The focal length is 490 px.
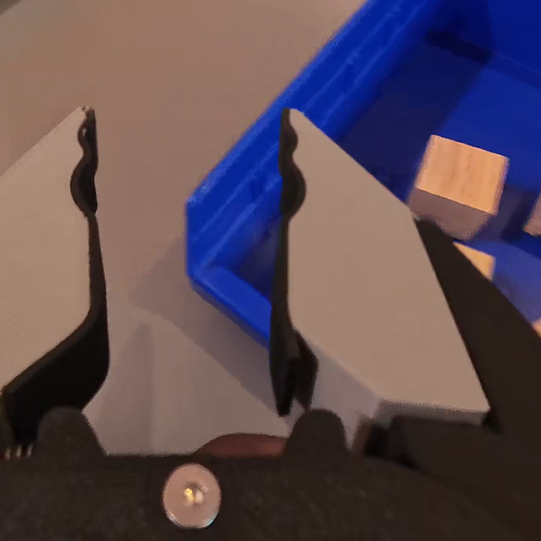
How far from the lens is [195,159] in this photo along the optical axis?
0.33 meters

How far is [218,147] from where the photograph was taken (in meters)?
0.33

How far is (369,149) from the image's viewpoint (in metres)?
0.34

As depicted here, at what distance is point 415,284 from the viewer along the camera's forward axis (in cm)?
8.6

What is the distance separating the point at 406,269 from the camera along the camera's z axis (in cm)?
8.9

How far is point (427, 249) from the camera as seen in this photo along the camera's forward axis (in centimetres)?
9.3

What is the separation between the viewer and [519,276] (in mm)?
314

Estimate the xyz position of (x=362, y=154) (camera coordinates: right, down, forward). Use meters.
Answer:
(0.060, -0.081, 0.334)

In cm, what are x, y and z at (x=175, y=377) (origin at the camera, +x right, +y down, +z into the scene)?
(-5.5, 5.5, 28.5)

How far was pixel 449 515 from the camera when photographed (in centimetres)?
5.9

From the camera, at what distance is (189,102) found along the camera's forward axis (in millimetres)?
345
